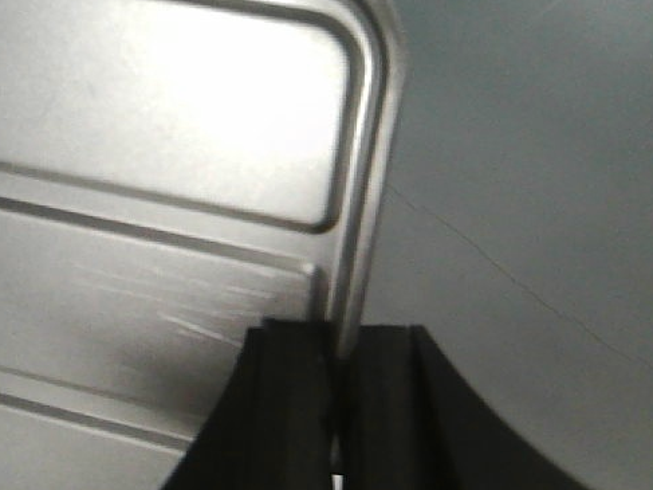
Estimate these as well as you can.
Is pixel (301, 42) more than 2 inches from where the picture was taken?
Yes.
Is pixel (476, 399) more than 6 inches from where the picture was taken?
No.
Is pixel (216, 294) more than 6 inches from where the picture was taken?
No.
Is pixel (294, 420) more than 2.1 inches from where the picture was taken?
Yes.
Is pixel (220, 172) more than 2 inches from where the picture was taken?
Yes.
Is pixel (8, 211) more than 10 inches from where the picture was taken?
No.
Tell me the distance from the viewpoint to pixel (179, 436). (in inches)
5 inches.
